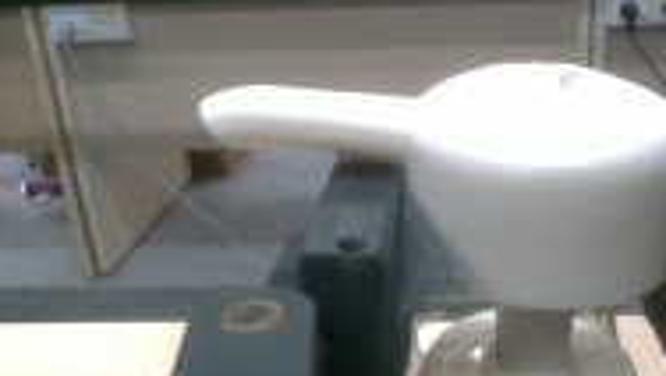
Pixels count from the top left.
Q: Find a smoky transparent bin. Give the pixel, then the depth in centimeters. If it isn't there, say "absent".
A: absent
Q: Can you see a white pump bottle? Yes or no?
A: Yes.
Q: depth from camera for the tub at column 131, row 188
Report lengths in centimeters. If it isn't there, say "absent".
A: absent
